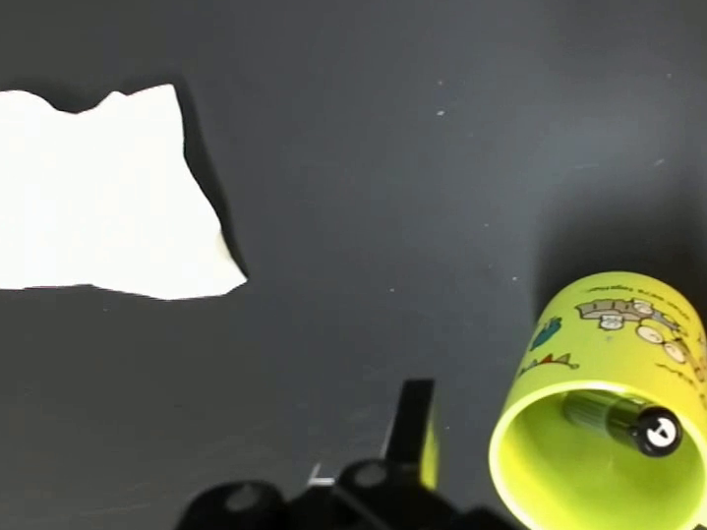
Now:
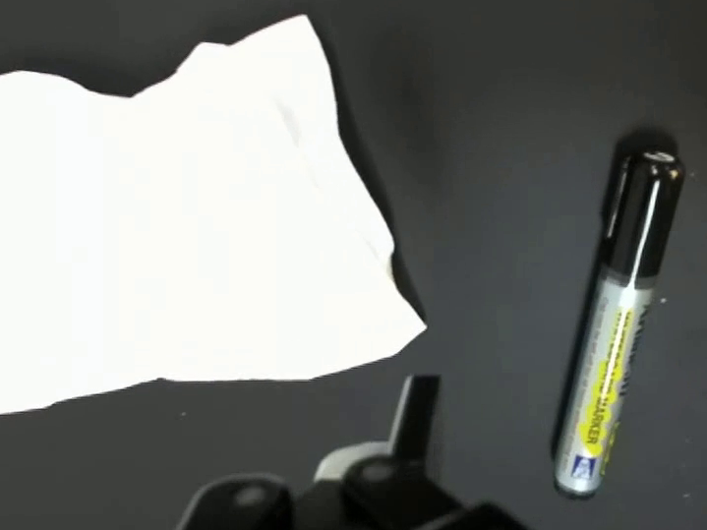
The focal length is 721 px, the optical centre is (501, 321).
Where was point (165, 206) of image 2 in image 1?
[91, 181]
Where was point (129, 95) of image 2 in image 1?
[76, 113]
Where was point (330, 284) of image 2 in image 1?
[185, 244]
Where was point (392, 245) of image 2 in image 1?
[220, 227]
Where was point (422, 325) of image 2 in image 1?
[244, 278]
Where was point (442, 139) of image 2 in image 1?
[251, 168]
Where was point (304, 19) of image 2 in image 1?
[170, 86]
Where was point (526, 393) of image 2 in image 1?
[308, 337]
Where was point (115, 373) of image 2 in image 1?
[61, 276]
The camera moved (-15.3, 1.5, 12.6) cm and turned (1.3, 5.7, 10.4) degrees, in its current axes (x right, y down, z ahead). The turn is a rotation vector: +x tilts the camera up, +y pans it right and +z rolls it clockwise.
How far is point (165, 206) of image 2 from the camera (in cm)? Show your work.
In image 1: (91, 181)
Lens distortion: small
Without the rotation = (91, 181) rotated by (-1.3, -5.7, -10.4) degrees = (-27, 277)
Parallax in x = -27 − 165 = -192 px
Pixels from centre = -27 − 501 = -528 px
Depth = (focal length × move right − pixels from centre × move ahead) ÷ parallax = (721 × (-15.3) − (-528) × 12.6) ÷ (-192) = (-11031.3 − (-6652.8)) ÷ (-192) = -4378.5 ÷ (-192) = 22.8 cm
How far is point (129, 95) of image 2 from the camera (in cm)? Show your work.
In image 1: (76, 113)
Lens distortion: small
Without the rotation = (76, 113) rotated by (-1.3, -5.7, -10.4) degrees = (-56, 208)
Parallax in x = -56 − 129 = -185 px
Pixels from centre = -56 − 501 = -557 px
Depth = (focal length × move right − pixels from centre × move ahead) ÷ parallax = (721 × (-15.3) − (-557) × 12.6) ÷ (-185) = (-11031.3 − (-7018.2)) ÷ (-185) = -4013.1 ÷ (-185) = 21.7 cm
